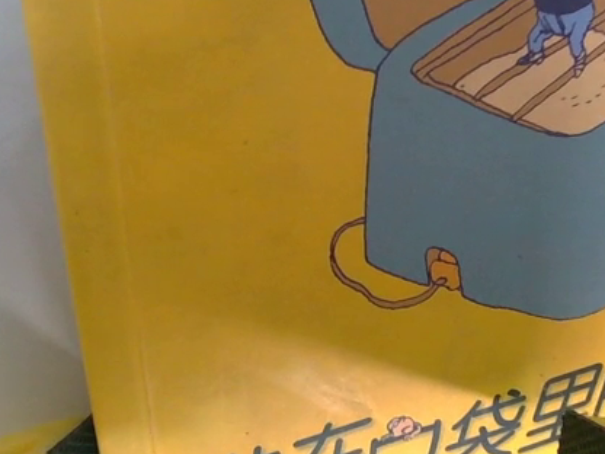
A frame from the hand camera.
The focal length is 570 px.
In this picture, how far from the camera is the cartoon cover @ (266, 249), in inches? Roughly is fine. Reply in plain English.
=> Looks like 3 inches.
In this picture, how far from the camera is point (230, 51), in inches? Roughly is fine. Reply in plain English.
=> I'd say 3 inches.
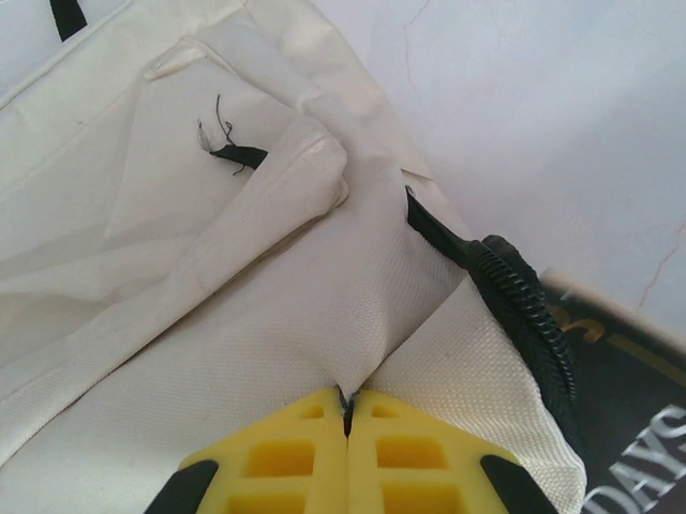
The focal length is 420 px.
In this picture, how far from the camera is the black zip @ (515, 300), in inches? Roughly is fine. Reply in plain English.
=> Looks like 3 inches.
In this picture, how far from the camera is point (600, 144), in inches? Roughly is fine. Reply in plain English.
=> I'd say 13 inches.
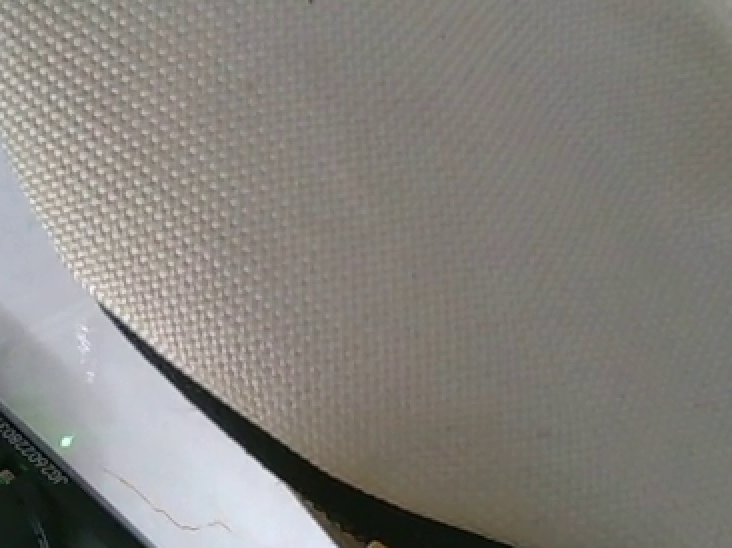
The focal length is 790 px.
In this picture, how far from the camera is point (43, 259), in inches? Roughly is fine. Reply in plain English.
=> Looks like 10 inches.
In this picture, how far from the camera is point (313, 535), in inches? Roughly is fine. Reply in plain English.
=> I'd say 9 inches.
